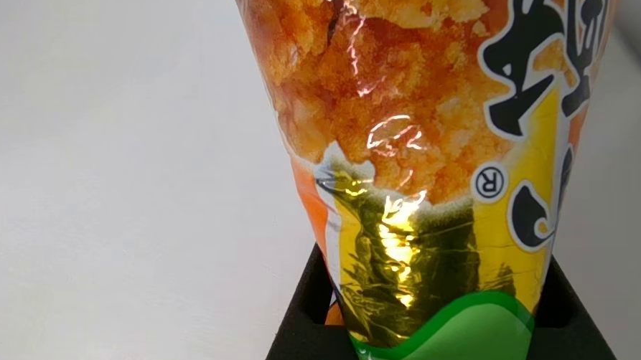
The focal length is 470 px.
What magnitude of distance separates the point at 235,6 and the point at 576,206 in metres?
0.213

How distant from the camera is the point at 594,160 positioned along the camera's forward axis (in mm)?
242

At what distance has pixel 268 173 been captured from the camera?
9.45 inches

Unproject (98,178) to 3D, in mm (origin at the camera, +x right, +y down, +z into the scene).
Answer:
(-106, -1, 239)

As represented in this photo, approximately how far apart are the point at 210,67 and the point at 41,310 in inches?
5.53

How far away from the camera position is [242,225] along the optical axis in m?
0.235

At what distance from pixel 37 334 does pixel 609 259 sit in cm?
28.7

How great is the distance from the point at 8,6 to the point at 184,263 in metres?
0.156

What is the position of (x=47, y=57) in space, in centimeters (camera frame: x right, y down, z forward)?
(-13.4, -6.1, 25.0)

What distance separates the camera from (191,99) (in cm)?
24.7

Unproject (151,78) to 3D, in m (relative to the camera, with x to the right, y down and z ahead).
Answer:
(-0.084, -0.051, 0.248)

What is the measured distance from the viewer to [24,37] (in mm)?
252

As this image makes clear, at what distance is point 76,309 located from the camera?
228 millimetres

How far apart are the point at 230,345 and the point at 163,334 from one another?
3.1 centimetres

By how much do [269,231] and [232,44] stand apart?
10.0 cm

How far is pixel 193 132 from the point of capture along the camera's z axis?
9.59 inches

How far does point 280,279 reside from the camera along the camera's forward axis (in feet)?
0.757

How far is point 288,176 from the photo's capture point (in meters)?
0.240
